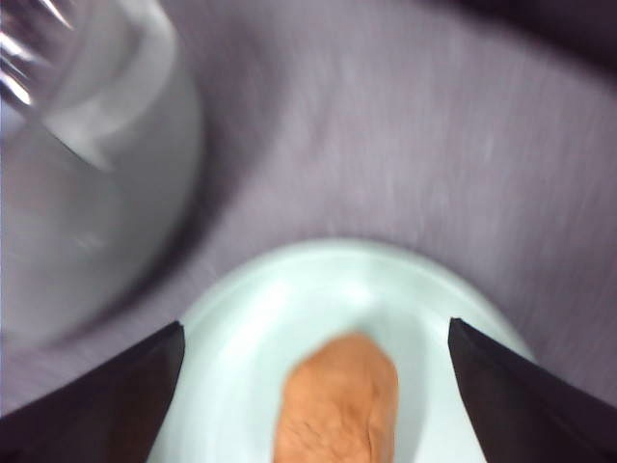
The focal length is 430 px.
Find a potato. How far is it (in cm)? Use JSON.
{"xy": [337, 405], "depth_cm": 17.6}
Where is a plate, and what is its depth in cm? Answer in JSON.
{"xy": [269, 318], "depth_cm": 24.5}
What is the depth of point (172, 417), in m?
0.229
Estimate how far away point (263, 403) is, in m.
0.234
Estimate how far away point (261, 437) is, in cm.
22.8
